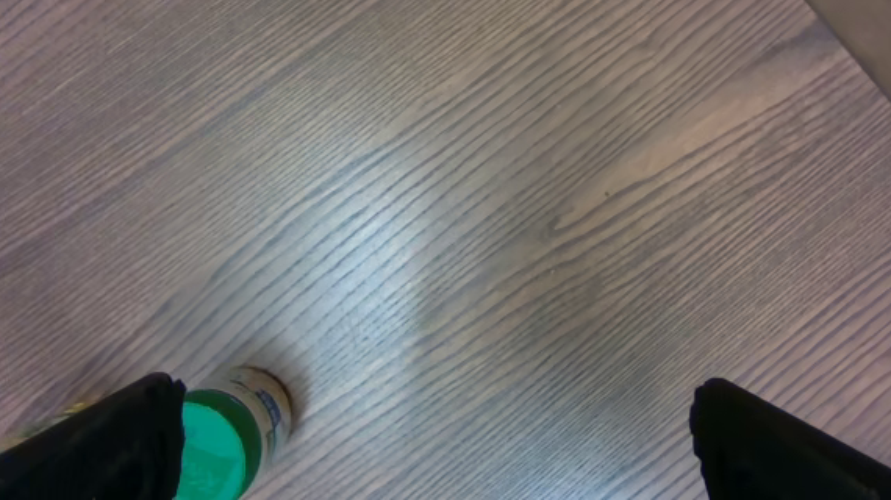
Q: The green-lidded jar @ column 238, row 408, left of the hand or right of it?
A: Left
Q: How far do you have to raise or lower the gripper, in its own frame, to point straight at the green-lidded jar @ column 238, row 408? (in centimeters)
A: 13.9 cm down
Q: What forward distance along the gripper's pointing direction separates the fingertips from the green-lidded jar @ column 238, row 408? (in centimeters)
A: Approx. 13.5 cm
